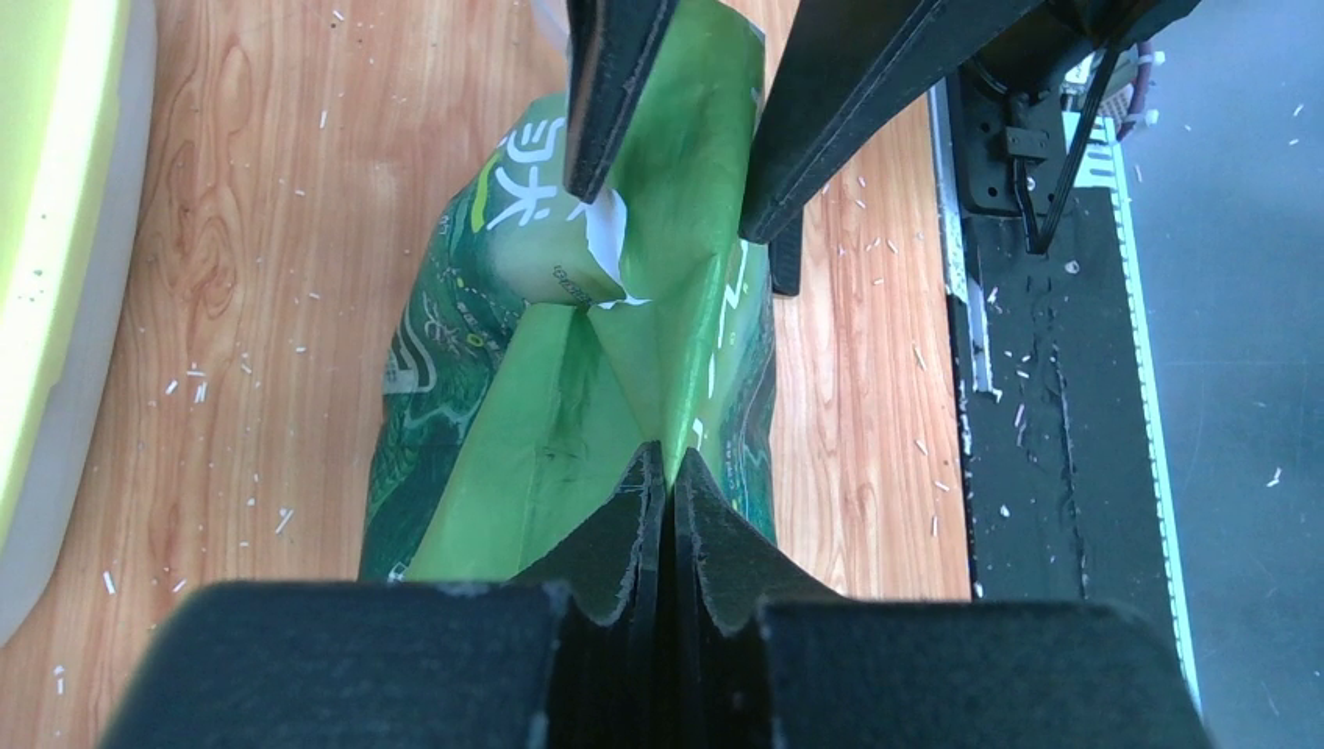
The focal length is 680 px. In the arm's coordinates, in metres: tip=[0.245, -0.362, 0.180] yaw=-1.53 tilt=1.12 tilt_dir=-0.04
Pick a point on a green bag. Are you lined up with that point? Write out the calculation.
Green bag: pixel (581, 344)
Where the gripper would land if lowered straight down: (605, 496)
Offset right in the picture ≈ -0.019 m
Offset up in the picture ≈ 0.028 m
Picture right, in the arm's axes = (cos(yaw), sin(yaw)) = (cos(-1.53), sin(-1.53)) = (0.041, -0.999)
Picture up, in the arm's axes = (-sin(yaw), cos(yaw)) = (0.999, 0.041)
Move = offset right * picture right + offset up * picture up = -0.019 * (0.041, -0.999) + 0.028 * (0.999, 0.041) = (0.027, 0.020) m
Goal = tip + move = (0.245, -0.362) + (0.027, 0.020) = (0.272, -0.342) m
Distance to move = sqrt(0.027^2 + 0.020^2) = 0.034 m
Lined up (within 0.02 m)? 0.034 >= 0.02, so no
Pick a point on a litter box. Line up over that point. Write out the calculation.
Litter box: pixel (75, 42)
Where the gripper would land if lowered straight down: (605, 496)
Offset right in the picture ≈ -0.181 m
Offset up in the picture ≈ 0.133 m
Picture right, in the arm's axes = (cos(yaw), sin(yaw)) = (cos(-1.53), sin(-1.53)) = (0.041, -0.999)
Picture up, in the arm's axes = (-sin(yaw), cos(yaw)) = (0.999, 0.041)
Move = offset right * picture right + offset up * picture up = -0.181 * (0.041, -0.999) + 0.133 * (0.999, 0.041) = (0.125, 0.186) m
Goal = tip + move = (0.245, -0.362) + (0.125, 0.186) = (0.370, -0.176) m
Distance to move = sqrt(0.125^2 + 0.186^2) = 0.224 m
Already lined up (within 0.02 m)? 0.224 >= 0.02, so no
